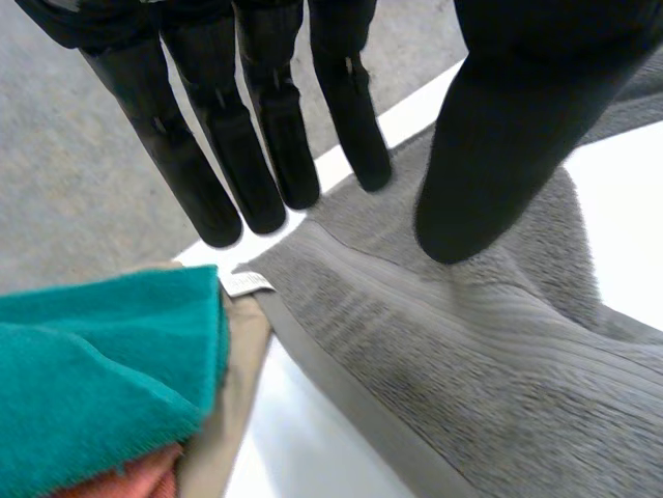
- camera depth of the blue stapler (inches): Not visible.
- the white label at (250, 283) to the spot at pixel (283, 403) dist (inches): 5.1
